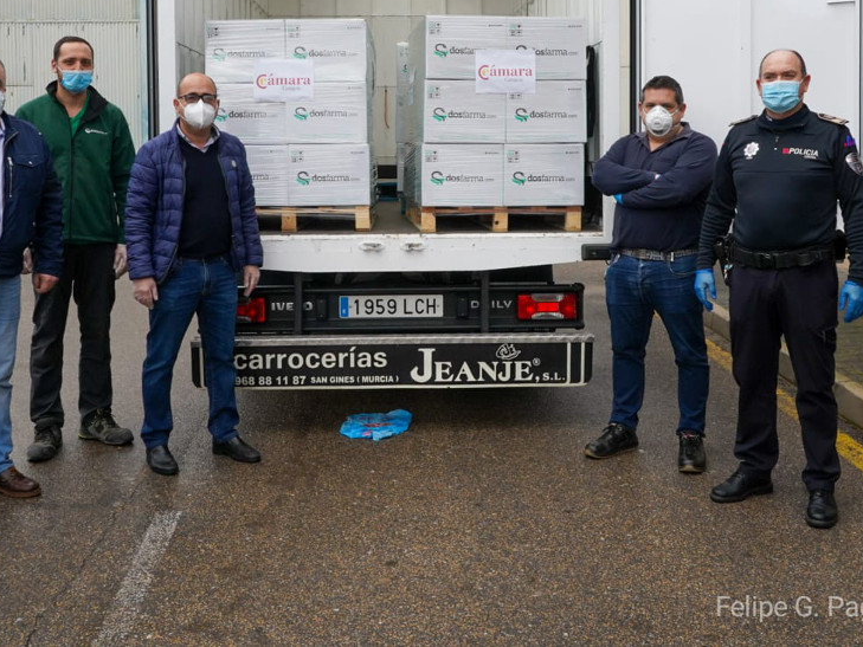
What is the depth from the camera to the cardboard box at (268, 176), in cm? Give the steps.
Opposite edges: (267, 145), (267, 207)
Physical span across the line of sight ≈ 33.0 cm
Span in the image = 207 - 145 = 62 px
Focal length ≈ 1040 px
Distance from the camera = focal length × physical span / span in the image = 1040 × 33.0 / 62 = 553.5 cm
